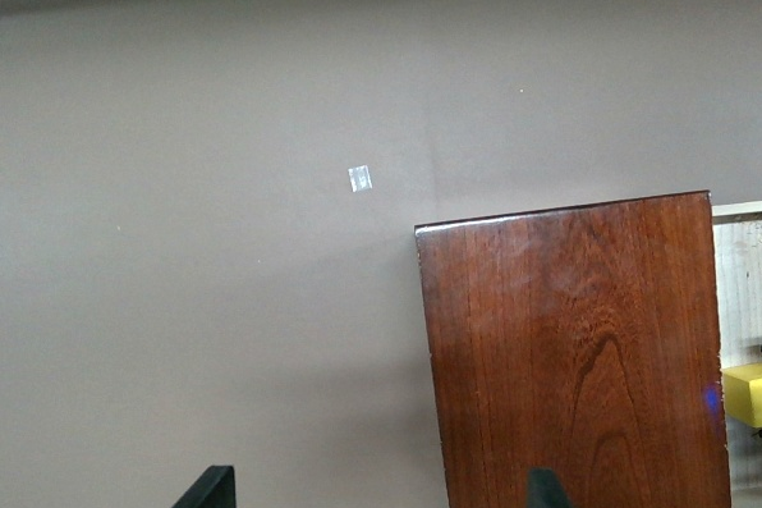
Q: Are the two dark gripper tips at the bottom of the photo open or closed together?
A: They are open, with a wide gap between them.
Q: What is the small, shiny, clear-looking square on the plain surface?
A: Possibly a piece of clear tape
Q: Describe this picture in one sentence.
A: A glossy reddish-brown wooden panel rests on a plain grey-brown surface, with part of a yellow object at the right edge and two dark gripper tips at the bottom.
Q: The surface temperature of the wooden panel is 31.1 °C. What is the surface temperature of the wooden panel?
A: The wooden panel's surface temperature is 31.1 °C.
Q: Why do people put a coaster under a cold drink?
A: A coaster keeps moisture from the glass from marking the table.
Q: Euclidean distance, fingertips → the box at column 575, row 378?
A: 311 mm
